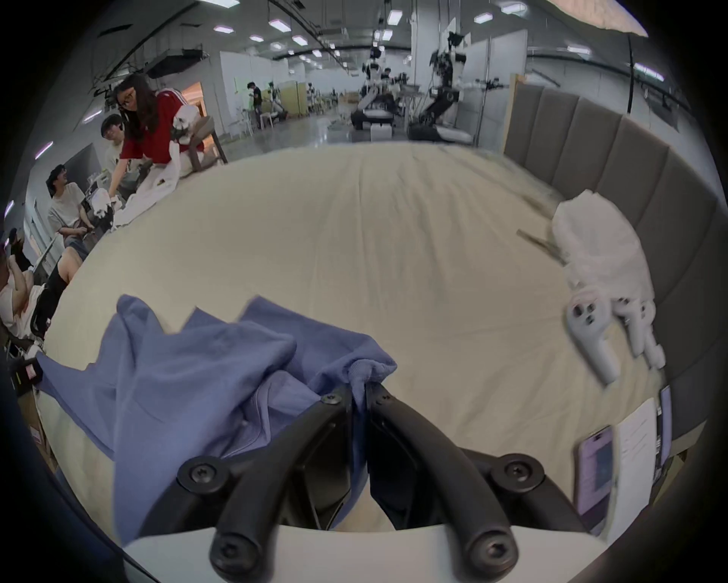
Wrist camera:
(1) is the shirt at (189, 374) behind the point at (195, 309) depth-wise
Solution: no
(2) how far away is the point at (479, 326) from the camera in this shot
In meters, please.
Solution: 0.205 meters
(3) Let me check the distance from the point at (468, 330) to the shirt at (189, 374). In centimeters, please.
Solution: 28.4 centimeters
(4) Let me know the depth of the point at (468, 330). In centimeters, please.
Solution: 20.4 centimeters
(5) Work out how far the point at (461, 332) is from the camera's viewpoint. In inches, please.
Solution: 8.0 inches
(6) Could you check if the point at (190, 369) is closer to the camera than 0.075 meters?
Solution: no
